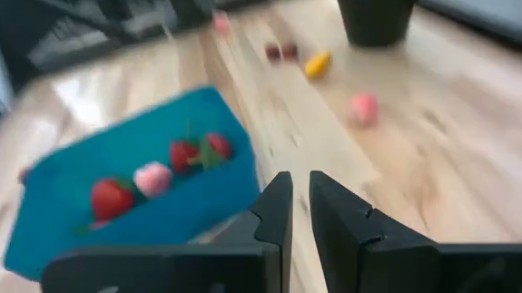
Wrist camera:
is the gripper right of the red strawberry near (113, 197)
yes
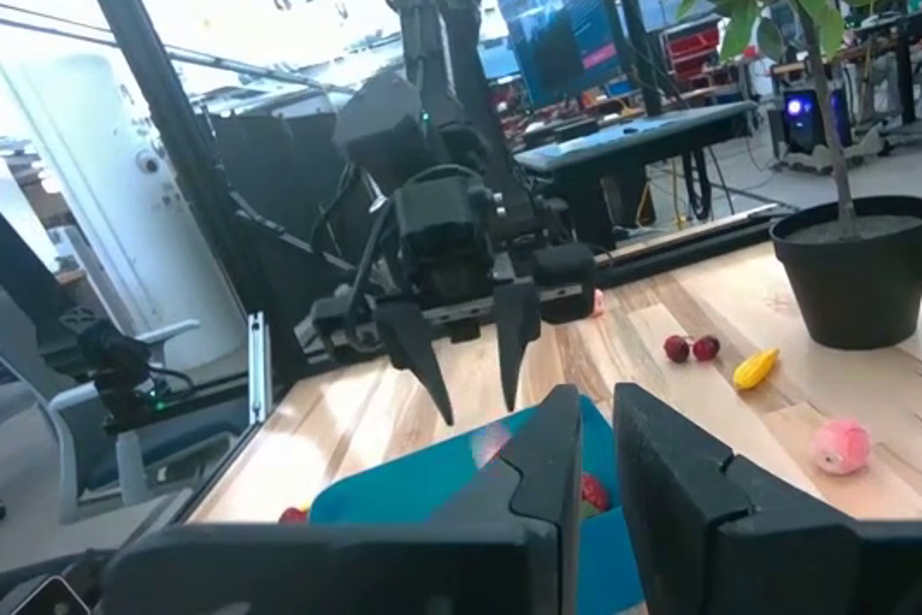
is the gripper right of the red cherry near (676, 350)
no
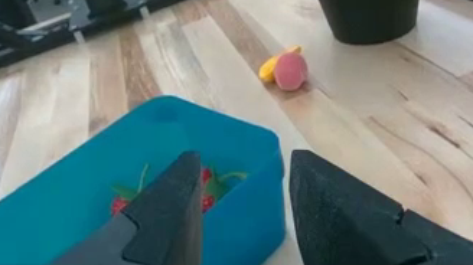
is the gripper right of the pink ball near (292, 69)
no
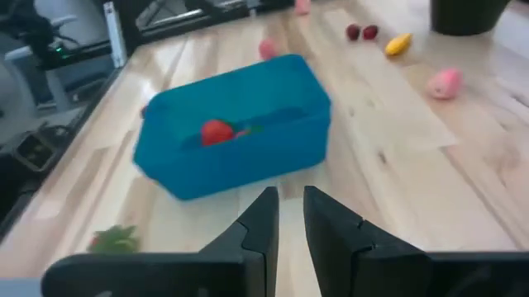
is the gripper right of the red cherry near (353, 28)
no
